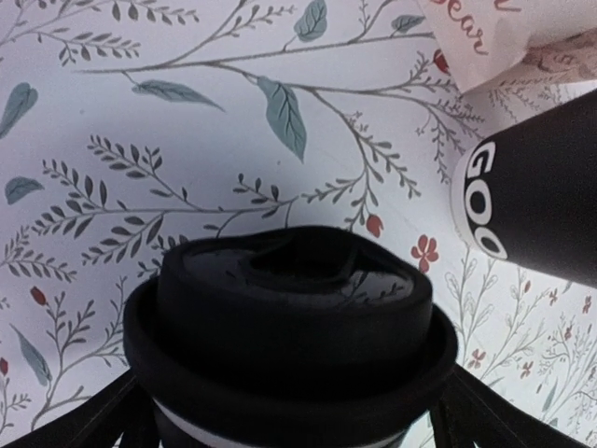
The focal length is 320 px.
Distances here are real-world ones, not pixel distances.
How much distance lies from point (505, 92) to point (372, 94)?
10.0 centimetres

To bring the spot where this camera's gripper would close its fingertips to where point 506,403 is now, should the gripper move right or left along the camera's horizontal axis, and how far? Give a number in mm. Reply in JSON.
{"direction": "right", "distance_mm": 53}

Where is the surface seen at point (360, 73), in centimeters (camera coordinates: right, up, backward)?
(3.0, 6.9, -13.7)

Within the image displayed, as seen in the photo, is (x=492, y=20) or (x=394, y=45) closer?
(x=492, y=20)

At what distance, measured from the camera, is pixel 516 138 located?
105 mm

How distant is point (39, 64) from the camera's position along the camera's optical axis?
0.10 metres

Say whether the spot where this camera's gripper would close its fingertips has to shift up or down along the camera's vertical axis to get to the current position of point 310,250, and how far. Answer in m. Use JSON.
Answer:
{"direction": "up", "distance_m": 0.040}

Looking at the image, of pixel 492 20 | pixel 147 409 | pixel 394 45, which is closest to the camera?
pixel 147 409

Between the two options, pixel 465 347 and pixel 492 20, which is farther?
pixel 465 347

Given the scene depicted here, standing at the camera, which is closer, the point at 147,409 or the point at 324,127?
the point at 147,409

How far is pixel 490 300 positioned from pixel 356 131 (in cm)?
12.1

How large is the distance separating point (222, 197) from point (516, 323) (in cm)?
18.8

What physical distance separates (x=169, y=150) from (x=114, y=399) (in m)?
0.09

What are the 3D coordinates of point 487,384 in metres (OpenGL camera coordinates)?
(0.120, -0.103, -0.157)

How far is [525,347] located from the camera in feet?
0.54

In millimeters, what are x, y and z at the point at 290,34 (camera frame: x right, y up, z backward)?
(-2, 86, -130)

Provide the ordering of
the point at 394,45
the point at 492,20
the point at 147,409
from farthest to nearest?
the point at 394,45, the point at 492,20, the point at 147,409

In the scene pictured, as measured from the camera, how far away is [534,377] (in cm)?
16.9

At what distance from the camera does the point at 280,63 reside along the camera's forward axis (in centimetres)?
12.9

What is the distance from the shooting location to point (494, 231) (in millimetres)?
119

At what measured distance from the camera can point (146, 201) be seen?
11.8cm

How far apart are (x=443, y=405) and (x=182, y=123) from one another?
5.52 inches

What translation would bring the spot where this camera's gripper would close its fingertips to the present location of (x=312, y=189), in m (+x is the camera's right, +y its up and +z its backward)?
(0.006, 0.064, -0.038)

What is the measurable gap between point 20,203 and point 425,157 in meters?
0.19

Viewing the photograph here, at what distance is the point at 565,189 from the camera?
2.99 inches

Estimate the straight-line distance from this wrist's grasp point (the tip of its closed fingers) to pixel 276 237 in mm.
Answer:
55

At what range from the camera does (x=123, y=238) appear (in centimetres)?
11.5
